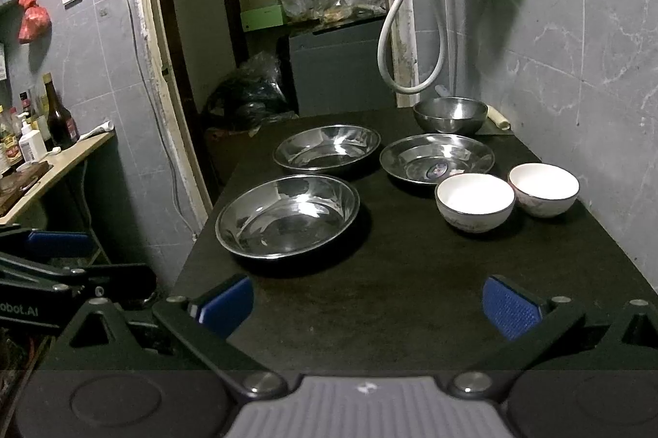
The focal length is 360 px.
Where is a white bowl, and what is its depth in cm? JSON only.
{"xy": [475, 203], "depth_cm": 37.8}
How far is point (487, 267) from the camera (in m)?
0.323
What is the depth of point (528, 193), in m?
0.356
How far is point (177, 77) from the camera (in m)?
0.974
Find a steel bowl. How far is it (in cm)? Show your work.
Location: (286, 216)
Edge pixels: (217, 237), (358, 195)
Size in pixels = sqrt((358 - 217)^2 + (237 - 195)^2) = 147 px
Physical size ≈ 16.4 cm
Depth = focal length * physical size / size in pixels = 360 * 16.4 / 147 = 40.2 cm
